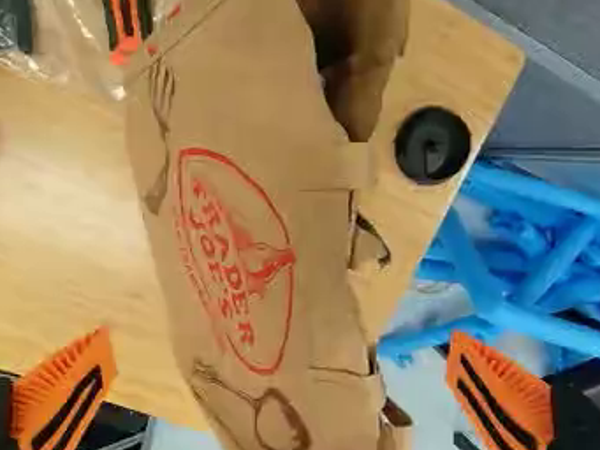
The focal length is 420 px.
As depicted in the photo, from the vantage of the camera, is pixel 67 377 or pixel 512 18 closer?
pixel 67 377

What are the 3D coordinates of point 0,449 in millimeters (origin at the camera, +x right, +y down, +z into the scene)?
(-81, 61, 106)

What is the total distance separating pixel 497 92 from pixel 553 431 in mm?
491

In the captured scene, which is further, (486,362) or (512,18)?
(512,18)

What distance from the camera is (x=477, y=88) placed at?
524 millimetres

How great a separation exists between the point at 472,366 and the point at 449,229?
965mm

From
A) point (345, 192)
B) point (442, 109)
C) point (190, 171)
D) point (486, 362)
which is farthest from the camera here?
point (442, 109)

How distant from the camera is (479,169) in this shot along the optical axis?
1133 millimetres

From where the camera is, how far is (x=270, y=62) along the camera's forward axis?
0.20 m

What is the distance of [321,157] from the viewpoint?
0.671 feet

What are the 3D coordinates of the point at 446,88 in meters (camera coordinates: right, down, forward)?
(0.172, -0.160, 0.519)

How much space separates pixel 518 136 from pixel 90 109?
2.907 ft

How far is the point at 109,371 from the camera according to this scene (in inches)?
6.73

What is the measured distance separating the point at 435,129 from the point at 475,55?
10.1cm

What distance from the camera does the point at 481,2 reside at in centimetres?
54.6

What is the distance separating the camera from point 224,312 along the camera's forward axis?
1.204ft

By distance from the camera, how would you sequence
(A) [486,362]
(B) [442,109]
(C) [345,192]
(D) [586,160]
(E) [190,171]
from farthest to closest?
(D) [586,160] → (B) [442,109] → (E) [190,171] → (C) [345,192] → (A) [486,362]

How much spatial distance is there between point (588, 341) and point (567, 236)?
328 millimetres

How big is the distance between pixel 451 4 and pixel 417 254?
317 mm

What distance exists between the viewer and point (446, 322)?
4.584 feet

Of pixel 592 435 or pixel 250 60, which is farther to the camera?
pixel 250 60

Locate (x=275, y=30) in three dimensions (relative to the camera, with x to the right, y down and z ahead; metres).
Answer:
(-0.011, -0.083, 0.187)

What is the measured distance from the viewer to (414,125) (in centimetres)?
50.6
